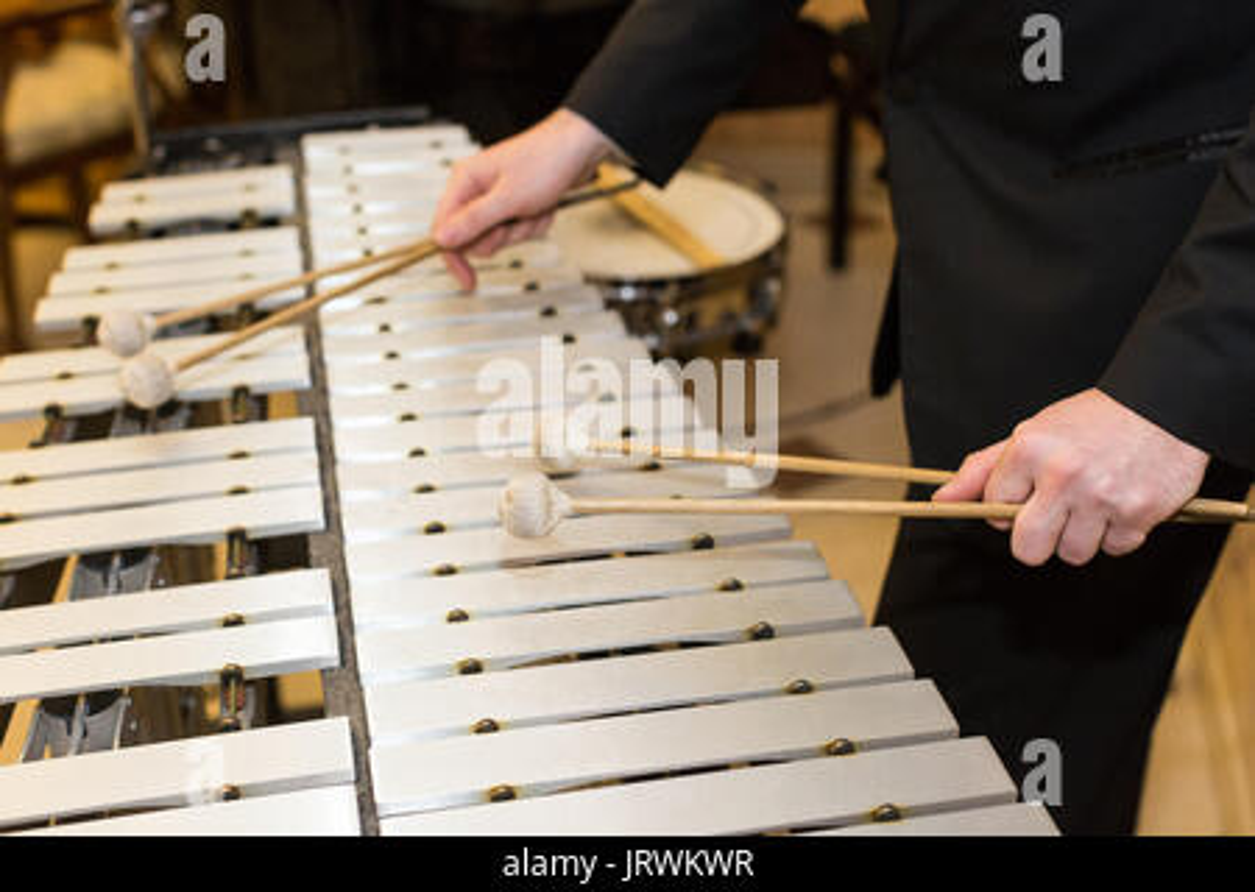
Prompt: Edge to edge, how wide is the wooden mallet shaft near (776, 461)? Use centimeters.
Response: The wooden mallet shaft near (776, 461): about 0.7 cm.

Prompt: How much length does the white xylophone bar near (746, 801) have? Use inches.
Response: It's about 12.1 in long.

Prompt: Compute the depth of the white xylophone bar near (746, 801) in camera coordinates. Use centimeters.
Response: Its depth is about 113.1 cm.

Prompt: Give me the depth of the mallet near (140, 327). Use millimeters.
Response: Approximately 1514 mm.

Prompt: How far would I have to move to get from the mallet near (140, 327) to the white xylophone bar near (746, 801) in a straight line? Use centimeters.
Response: 59.7 cm

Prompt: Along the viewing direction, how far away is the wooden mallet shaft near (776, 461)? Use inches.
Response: It's 49.4 in away.

